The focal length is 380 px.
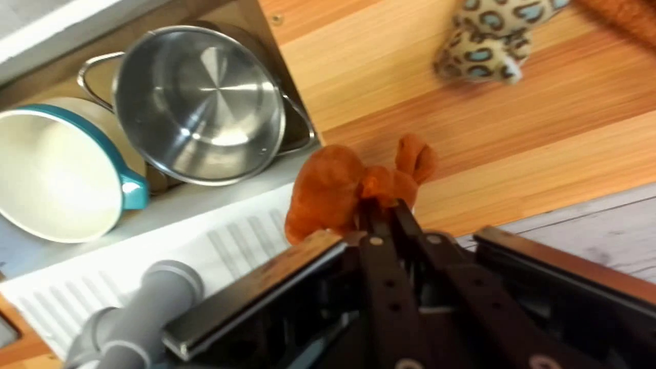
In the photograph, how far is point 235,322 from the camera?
88 mm

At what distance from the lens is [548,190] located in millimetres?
250

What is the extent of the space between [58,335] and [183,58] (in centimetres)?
28.6

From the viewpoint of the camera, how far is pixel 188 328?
0.085 metres

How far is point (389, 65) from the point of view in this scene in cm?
22.5

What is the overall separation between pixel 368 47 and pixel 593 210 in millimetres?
180

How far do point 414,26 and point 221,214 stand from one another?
0.186m

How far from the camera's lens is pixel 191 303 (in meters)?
0.298

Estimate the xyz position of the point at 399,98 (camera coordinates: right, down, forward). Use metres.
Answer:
(0.045, -0.053, 0.233)

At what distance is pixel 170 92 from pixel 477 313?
0.987 ft

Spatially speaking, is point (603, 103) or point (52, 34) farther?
point (52, 34)

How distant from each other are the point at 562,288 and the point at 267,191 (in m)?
0.203

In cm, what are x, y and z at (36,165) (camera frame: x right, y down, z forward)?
(-27.5, -1.8, 35.7)

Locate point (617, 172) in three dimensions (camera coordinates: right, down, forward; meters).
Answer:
(0.185, -0.008, 0.240)

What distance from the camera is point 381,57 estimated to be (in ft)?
0.732

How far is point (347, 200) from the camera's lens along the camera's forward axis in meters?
0.159

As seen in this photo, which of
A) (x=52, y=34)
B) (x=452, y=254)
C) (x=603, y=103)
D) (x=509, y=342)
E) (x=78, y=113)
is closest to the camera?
(x=509, y=342)

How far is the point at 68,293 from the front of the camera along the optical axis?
0.334 metres

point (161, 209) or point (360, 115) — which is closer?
point (360, 115)

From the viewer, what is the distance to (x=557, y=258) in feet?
0.359

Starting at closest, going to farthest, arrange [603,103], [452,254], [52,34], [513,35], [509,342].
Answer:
[509,342], [452,254], [513,35], [603,103], [52,34]

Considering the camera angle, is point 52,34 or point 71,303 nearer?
point 52,34

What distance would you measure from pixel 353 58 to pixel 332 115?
0.120 ft
